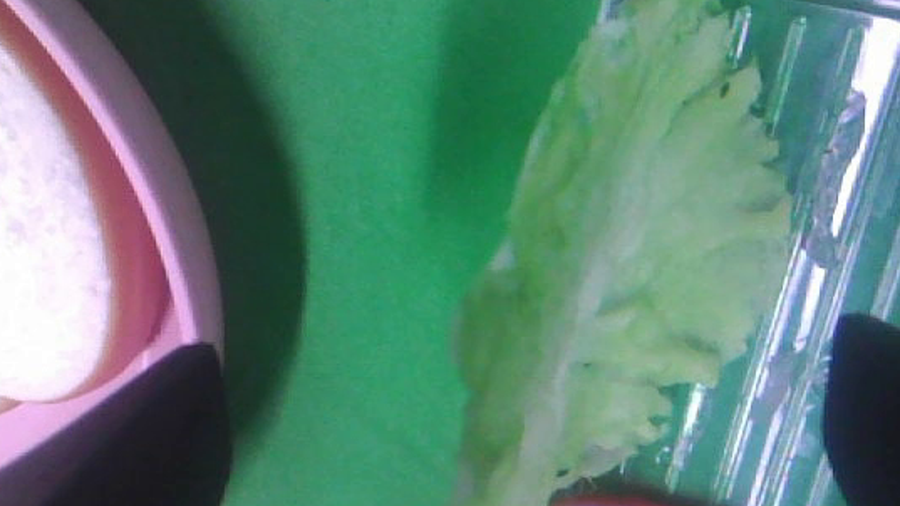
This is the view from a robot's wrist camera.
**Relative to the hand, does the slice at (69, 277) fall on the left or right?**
Left.

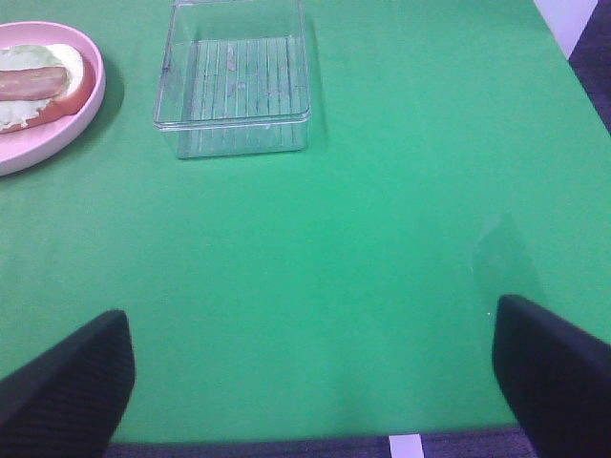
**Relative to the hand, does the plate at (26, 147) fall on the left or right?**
Left.

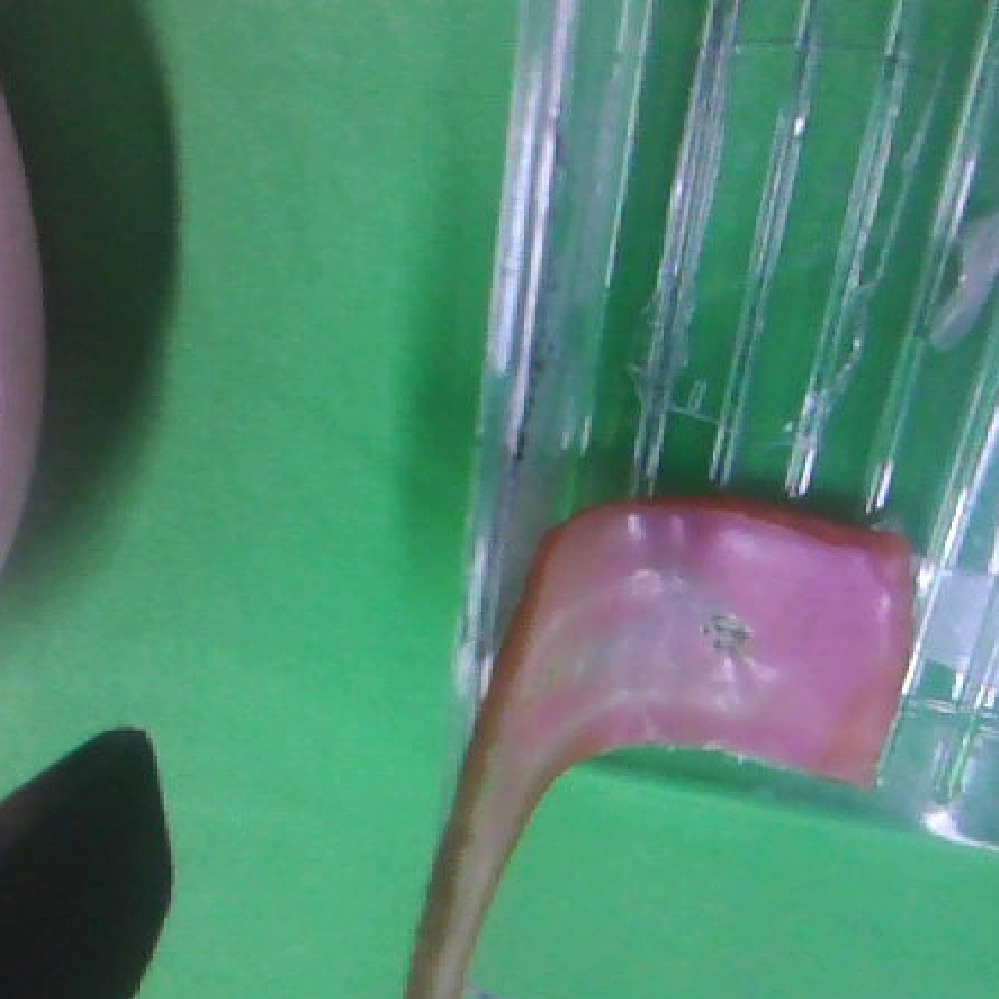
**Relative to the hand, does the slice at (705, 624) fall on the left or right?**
Right.

